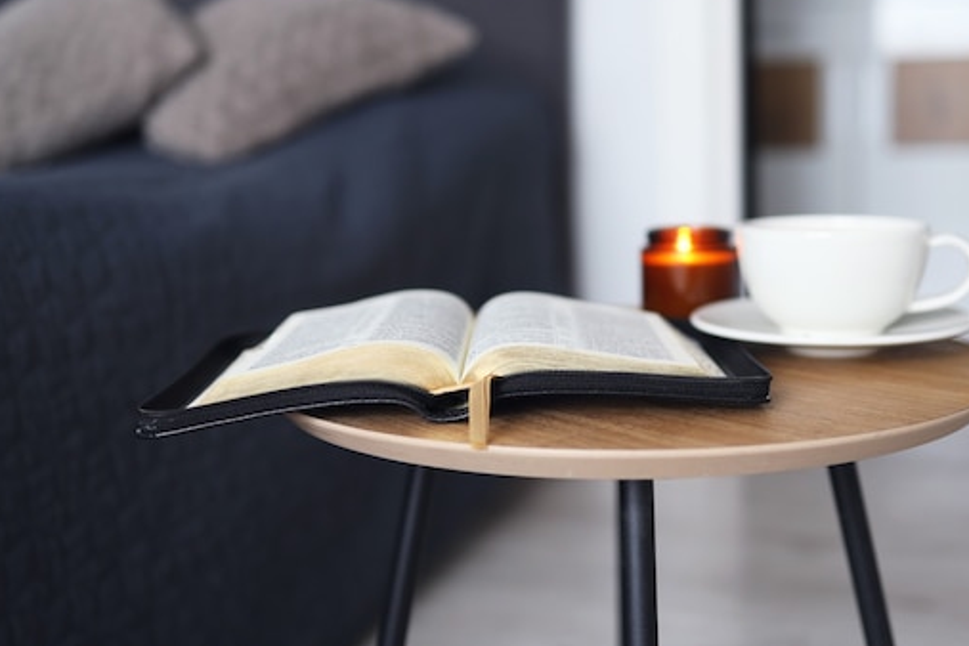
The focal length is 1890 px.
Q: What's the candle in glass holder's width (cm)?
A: About 5.1 centimetres, judging by the image.
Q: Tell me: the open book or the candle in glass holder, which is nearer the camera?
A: Looks like the open book.
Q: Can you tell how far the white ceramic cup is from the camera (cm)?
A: 100.2 centimetres.
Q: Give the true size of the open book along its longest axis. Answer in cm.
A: Around 29.2 centimetres, longest side.
